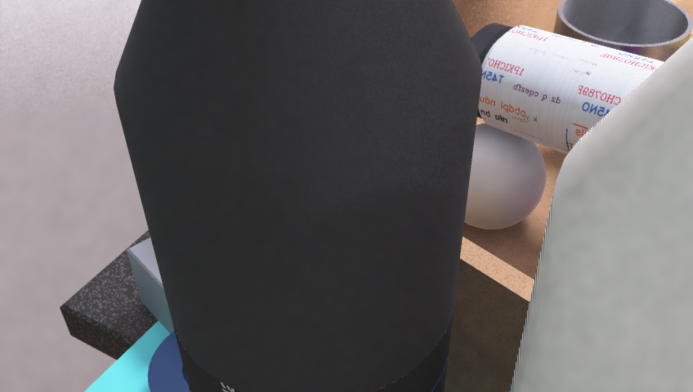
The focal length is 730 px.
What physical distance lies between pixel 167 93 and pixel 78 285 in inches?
29.42

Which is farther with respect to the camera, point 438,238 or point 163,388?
point 163,388

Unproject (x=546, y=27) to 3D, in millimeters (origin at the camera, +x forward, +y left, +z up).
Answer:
(606, -166, 140)

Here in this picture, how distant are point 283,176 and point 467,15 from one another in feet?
1.318

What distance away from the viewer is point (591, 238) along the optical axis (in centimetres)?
12.2

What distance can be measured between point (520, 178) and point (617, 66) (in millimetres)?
87

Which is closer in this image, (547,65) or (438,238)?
(438,238)

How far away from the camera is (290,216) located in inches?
5.93

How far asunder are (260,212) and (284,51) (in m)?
0.034

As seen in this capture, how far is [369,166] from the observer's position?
14.6 centimetres

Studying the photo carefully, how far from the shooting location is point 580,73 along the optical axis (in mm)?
372

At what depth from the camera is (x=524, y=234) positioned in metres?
0.463

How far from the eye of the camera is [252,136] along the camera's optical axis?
0.142 m

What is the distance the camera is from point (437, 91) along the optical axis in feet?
0.500

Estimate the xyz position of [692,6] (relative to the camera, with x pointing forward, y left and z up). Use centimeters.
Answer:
(70.4, -33.4, 18.3)

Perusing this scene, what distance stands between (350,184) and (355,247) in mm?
18

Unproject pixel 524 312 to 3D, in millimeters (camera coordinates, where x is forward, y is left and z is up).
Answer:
(271, -66, -43)

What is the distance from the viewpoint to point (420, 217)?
164 millimetres

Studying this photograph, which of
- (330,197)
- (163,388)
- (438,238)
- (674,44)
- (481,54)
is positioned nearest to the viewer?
(330,197)

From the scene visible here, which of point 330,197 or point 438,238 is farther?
point 438,238

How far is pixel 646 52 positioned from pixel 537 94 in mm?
126

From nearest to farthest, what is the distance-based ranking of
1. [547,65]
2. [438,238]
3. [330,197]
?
[330,197] < [438,238] < [547,65]

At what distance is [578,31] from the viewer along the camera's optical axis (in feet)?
1.566
